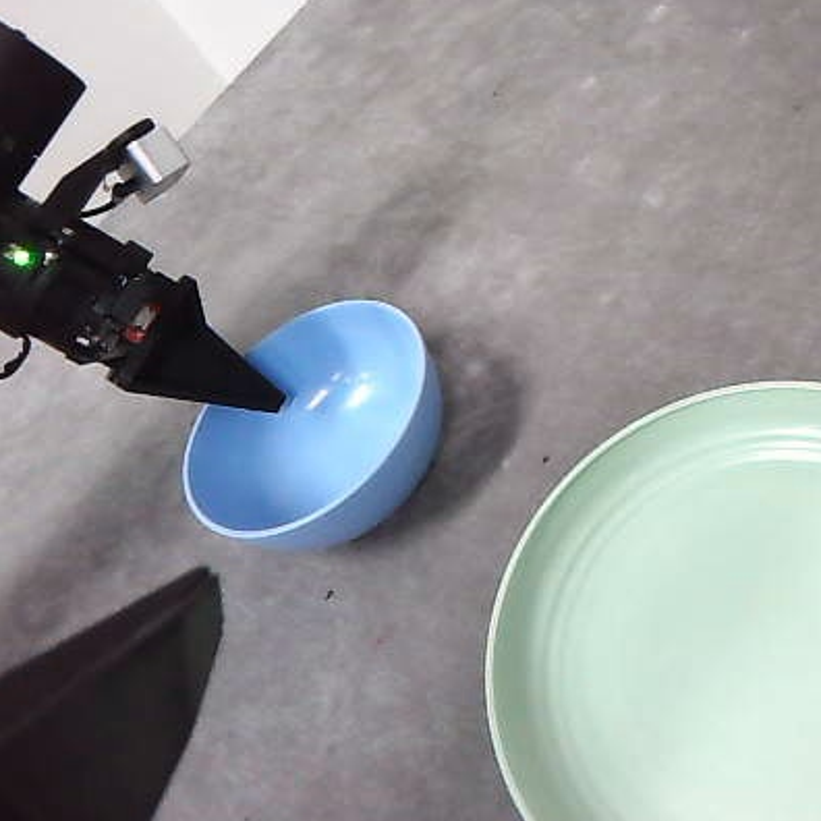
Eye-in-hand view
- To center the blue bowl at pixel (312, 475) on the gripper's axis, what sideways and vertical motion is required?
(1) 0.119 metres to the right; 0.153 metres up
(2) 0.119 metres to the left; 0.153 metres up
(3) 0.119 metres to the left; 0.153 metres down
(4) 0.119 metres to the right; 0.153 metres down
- 3
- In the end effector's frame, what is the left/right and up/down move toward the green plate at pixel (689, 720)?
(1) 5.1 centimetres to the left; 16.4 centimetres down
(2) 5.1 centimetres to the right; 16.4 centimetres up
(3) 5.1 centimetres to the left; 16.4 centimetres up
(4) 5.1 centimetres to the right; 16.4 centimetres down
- 4
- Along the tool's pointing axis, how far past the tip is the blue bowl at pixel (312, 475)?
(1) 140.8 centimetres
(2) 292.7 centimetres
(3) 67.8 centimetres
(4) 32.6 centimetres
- 4
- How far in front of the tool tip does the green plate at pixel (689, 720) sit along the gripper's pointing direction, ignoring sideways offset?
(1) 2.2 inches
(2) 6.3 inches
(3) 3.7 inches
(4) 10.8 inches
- 2
